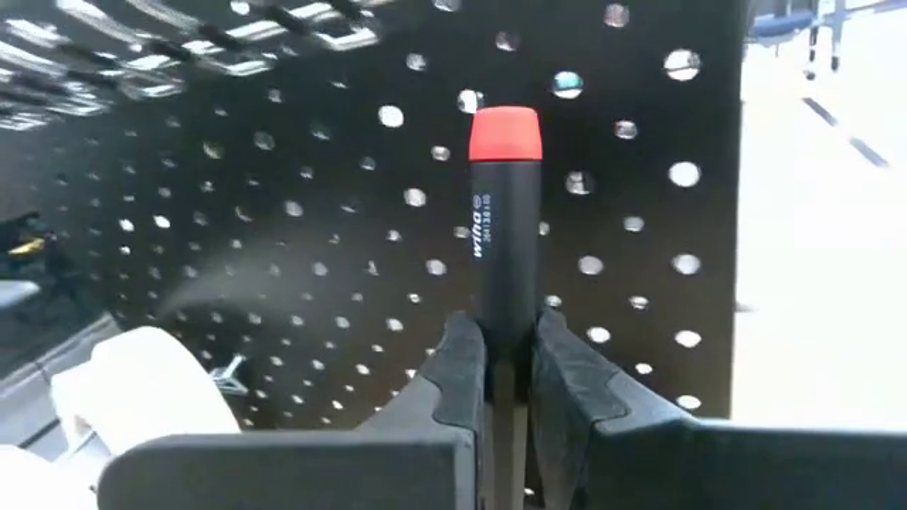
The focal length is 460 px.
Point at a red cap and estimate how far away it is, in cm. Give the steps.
Pixel: (505, 140)
Edges: (471, 133), (539, 133)
Apparent span = 539 - 471 = 68 px
Physical span ≈ 1.4 cm
Distance from the camera = focal length * physical span / apparent span = 460 * 1.4 / 68 = 9.5 cm
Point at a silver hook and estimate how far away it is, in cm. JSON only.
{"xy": [234, 388], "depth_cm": 23.6}
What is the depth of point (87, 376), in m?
0.188
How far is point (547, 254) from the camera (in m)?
0.133
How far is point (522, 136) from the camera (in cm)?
9.4
